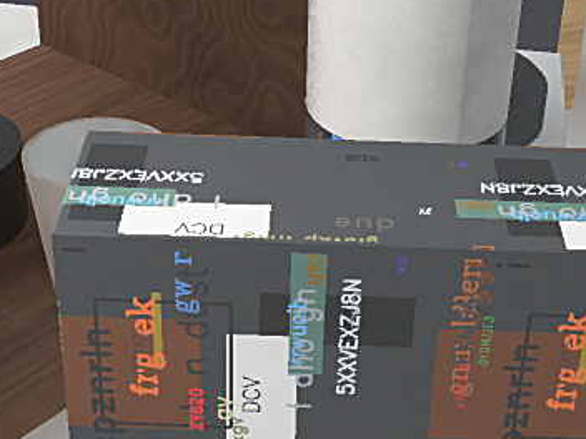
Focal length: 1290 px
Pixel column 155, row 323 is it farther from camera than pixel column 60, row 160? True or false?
false
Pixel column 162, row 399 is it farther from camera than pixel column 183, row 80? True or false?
false
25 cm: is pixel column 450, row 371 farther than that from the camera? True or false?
true
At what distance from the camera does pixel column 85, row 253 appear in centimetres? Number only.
35.7
